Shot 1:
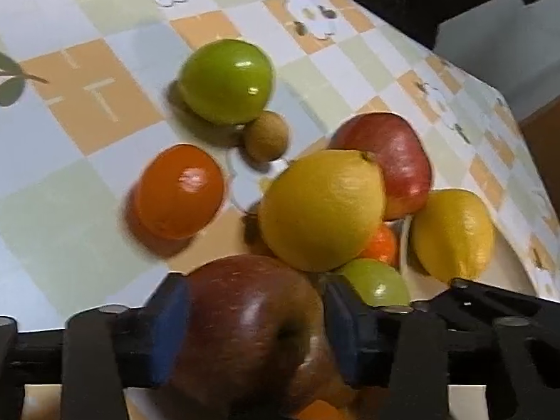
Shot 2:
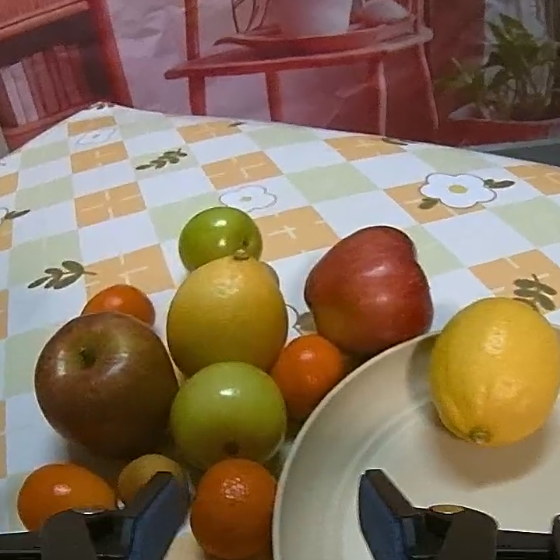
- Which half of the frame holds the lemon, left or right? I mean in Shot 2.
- right
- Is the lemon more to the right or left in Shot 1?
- right
